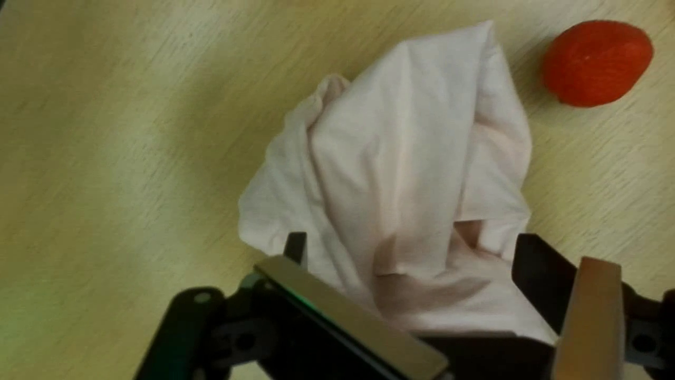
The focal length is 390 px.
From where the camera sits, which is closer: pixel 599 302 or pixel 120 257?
pixel 599 302

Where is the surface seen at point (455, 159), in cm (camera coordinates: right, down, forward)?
(6.0, -1.7, 19.6)

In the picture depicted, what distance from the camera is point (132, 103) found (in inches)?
9.62

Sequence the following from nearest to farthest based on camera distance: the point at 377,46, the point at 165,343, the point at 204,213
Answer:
the point at 165,343, the point at 377,46, the point at 204,213

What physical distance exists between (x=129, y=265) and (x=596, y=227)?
1.018ft

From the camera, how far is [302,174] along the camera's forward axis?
0.642 ft

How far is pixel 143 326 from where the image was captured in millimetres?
286

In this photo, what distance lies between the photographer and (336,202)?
0.646 ft

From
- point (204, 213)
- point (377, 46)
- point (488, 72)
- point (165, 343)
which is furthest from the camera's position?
point (204, 213)

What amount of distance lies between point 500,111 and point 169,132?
198mm

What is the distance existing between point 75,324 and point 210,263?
12.1 cm

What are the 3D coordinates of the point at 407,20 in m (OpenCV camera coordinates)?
(0.039, -0.098, 0.221)

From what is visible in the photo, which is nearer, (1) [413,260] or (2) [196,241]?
(1) [413,260]

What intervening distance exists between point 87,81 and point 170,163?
70 millimetres

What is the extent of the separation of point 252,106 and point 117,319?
0.621ft

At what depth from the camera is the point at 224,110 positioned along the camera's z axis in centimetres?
24.1

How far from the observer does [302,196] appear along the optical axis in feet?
0.65

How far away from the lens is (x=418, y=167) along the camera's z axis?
203 mm

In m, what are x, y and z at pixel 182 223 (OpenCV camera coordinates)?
(-0.105, 0.021, 0.262)

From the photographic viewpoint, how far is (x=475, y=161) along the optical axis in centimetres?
20.4

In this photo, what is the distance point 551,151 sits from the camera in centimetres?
23.1

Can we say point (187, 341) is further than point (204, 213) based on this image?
No

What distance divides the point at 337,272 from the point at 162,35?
6.88 inches
